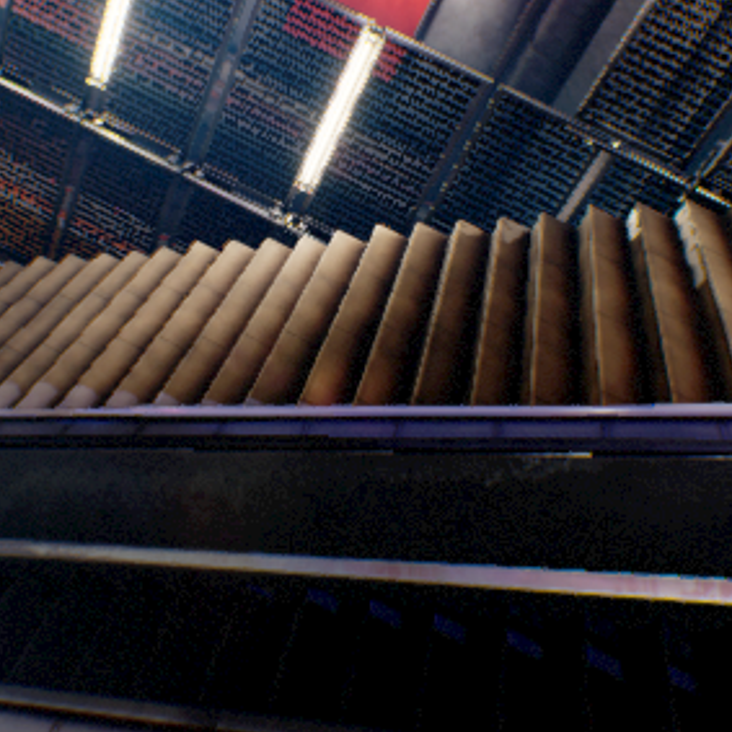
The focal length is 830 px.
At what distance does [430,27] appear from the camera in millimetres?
16606

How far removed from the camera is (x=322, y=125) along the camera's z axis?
8.46m

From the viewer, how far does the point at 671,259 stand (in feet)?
24.0

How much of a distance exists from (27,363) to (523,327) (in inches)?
181

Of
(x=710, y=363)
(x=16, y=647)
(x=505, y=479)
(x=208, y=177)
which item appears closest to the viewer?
(x=505, y=479)

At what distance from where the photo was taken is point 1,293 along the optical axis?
30.1 ft

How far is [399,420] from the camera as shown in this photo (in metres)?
4.92

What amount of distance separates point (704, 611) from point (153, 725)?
9.74 feet

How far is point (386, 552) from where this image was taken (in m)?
5.12

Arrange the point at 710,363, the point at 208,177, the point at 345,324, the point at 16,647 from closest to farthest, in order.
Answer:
the point at 16,647 → the point at 710,363 → the point at 345,324 → the point at 208,177

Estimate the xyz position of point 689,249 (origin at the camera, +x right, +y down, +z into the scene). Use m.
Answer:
(2.80, -1.07, 7.38)

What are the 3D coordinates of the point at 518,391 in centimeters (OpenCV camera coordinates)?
(110, 14, 627)

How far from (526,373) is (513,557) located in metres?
1.75

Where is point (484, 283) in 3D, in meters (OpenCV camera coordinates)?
(1.07, -0.82, 7.70)

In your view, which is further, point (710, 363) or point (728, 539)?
point (710, 363)

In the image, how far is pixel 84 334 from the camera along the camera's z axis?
313 inches

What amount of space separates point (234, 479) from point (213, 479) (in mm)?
136

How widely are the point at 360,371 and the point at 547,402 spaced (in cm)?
162

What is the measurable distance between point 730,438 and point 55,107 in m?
7.61

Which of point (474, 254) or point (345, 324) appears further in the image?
point (474, 254)

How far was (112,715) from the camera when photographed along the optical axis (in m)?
3.60

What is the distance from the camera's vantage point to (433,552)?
16.5 feet

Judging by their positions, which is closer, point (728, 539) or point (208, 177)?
point (728, 539)
